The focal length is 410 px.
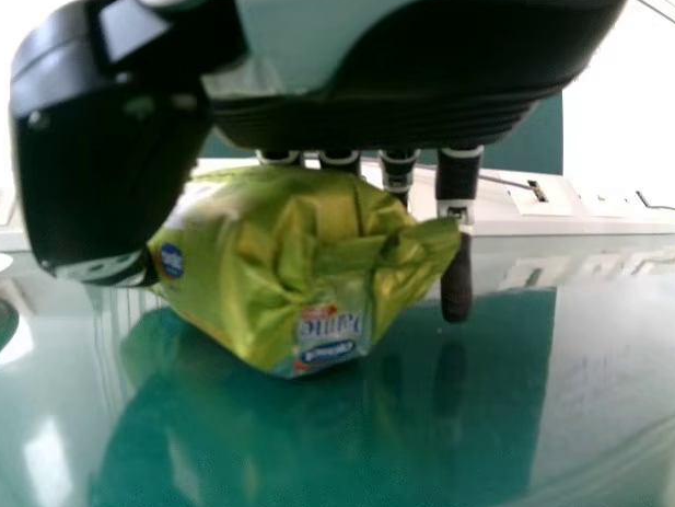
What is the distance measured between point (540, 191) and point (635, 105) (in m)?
0.413

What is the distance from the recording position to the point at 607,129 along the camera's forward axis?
2.285 ft

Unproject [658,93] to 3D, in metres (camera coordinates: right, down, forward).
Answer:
(0.731, -0.373, 0.728)

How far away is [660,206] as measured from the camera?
643mm

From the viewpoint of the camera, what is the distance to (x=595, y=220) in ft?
1.884

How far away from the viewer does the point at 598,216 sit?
58.3 centimetres

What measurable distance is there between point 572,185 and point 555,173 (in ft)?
0.149

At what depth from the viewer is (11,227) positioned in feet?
1.269

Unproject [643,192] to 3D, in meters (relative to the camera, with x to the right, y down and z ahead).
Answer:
(0.599, -0.123, 0.670)

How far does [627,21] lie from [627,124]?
255 mm

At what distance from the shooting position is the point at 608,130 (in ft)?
2.288

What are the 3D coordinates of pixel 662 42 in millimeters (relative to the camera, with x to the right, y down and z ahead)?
(779, -520, 723)

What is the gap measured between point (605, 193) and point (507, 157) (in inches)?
8.00

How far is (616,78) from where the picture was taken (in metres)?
0.693

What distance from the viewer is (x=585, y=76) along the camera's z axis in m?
0.674

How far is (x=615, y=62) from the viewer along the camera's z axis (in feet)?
2.265
